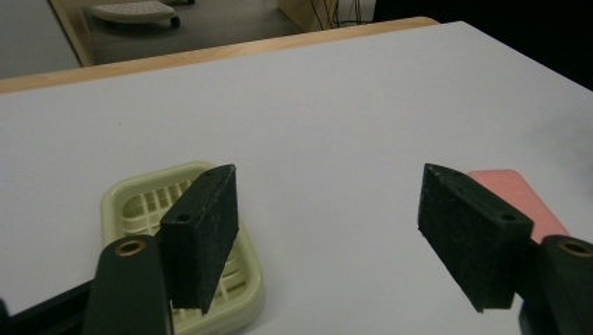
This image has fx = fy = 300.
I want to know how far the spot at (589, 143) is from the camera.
0.35 m

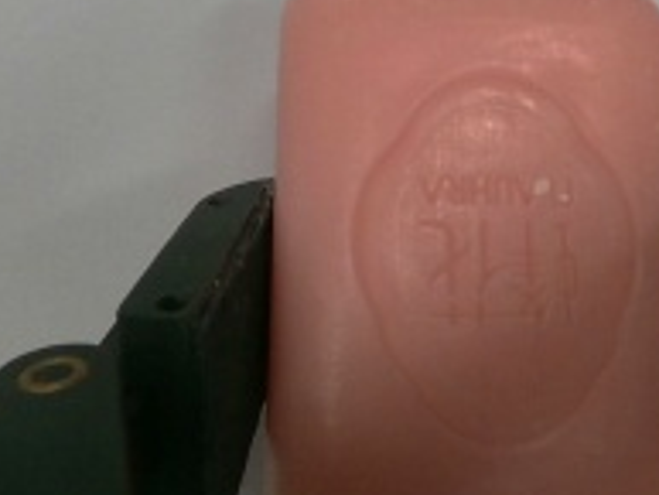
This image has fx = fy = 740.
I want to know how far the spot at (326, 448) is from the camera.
0.07 m

